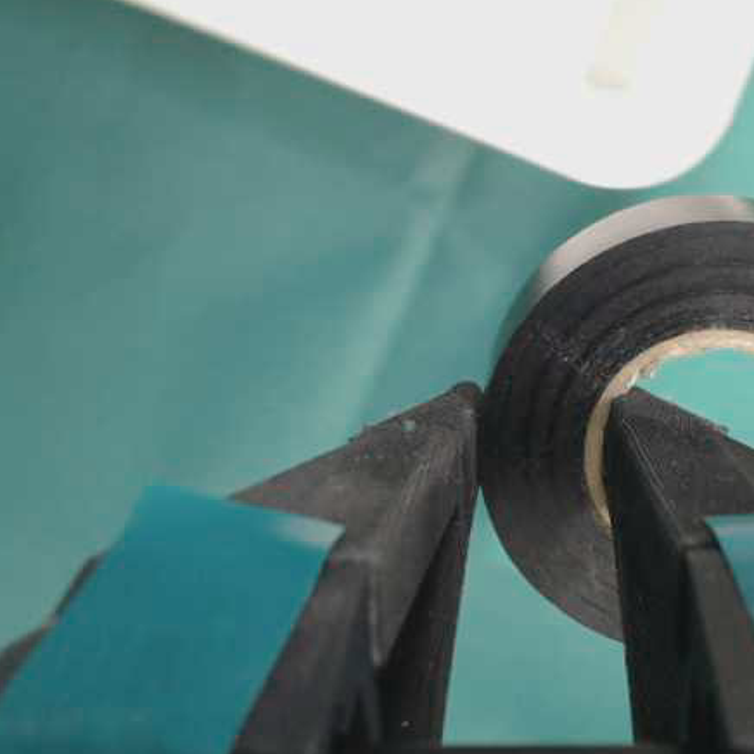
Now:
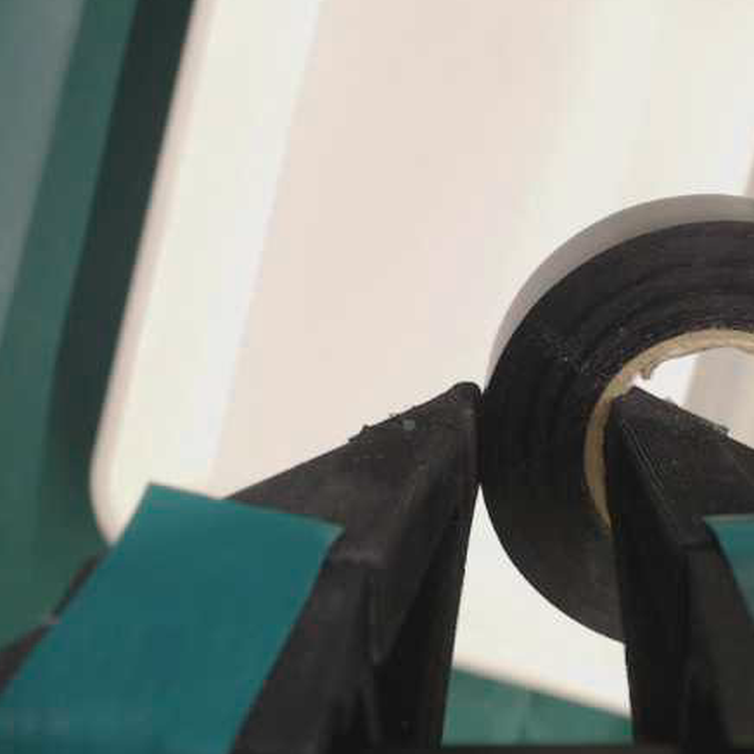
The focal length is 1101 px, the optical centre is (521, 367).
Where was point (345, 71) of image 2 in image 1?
out of view
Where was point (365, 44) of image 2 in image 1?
out of view
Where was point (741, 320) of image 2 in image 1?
moved
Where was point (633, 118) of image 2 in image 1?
out of view
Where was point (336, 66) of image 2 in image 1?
out of view
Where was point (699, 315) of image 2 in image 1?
moved
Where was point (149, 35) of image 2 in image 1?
out of view
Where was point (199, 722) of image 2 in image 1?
on the gripper
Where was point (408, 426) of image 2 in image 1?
on the gripper
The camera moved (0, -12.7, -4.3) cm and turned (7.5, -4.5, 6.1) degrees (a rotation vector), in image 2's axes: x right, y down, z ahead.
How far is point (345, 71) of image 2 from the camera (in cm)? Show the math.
Match in image 1: out of view, so can't triangulate
Depth ~ 36.8 cm
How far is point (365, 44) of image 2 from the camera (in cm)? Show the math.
Match in image 1: out of view, so can't triangulate
Depth ~ 36.7 cm
